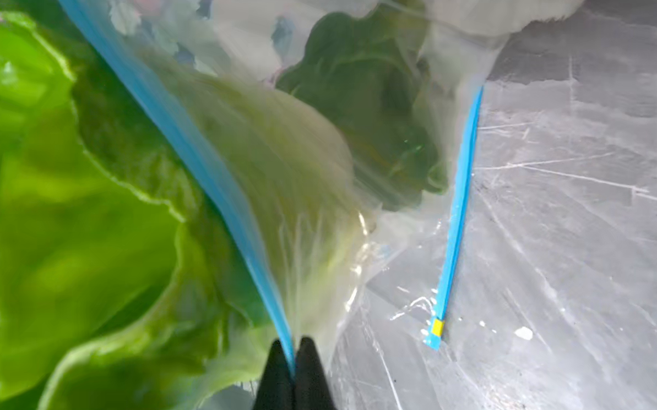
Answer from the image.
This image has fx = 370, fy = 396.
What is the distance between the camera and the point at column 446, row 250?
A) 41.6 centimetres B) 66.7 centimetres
A
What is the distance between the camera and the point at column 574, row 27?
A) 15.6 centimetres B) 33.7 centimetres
B
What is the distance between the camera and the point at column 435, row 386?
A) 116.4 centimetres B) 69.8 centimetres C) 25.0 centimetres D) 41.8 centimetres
D
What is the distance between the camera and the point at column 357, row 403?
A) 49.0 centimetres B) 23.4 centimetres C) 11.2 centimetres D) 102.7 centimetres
A
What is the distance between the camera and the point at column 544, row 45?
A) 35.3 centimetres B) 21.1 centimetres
A
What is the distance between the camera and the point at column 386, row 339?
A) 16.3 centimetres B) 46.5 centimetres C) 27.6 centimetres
B
